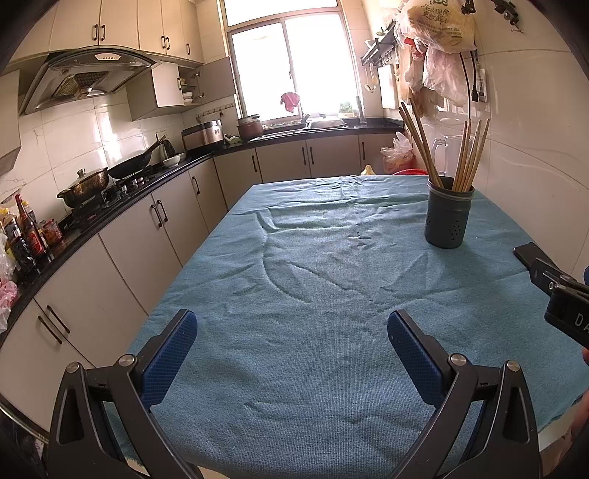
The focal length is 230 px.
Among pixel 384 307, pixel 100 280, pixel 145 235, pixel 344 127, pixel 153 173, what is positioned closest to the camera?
pixel 384 307

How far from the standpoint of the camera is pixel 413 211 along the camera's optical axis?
42.3cm

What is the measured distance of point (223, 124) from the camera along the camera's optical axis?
1.916 metres

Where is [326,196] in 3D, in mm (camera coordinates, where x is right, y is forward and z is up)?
(84, 552, 123)

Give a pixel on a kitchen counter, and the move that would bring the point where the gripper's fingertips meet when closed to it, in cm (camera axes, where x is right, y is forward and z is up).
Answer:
(135, 195), offset (-74.8, 73.6, 27.4)

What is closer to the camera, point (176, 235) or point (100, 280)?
point (100, 280)

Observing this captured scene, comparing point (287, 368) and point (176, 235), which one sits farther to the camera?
point (176, 235)

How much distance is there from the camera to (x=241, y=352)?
0.715ft

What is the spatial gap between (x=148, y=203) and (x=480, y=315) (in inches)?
48.92

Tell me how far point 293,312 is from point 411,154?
132.7cm

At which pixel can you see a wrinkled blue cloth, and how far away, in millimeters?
[295, 280], 308 millimeters

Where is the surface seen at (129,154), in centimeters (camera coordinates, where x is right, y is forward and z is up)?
(-124.2, 128.5, 69.1)

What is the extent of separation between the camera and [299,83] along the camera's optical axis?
1714 mm

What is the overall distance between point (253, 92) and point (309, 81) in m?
0.557

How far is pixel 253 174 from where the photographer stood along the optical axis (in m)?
1.636

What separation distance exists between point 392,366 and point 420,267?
0.539 ft

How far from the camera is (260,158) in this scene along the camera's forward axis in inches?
61.43

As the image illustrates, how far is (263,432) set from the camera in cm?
14.0

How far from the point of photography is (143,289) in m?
0.886
